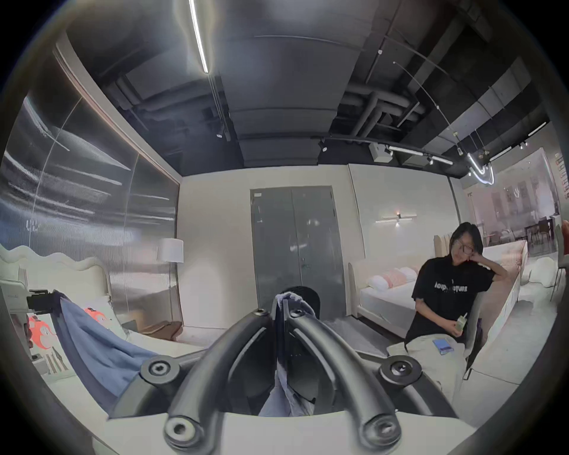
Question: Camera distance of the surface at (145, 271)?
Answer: 166.8 centimetres.

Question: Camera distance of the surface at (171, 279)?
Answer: 225.4 centimetres.

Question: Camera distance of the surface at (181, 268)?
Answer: 248.6 centimetres.

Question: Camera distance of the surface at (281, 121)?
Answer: 188.8 centimetres.

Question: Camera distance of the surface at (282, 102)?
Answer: 157.1 centimetres.

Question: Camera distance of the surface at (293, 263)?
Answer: 266.5 centimetres.

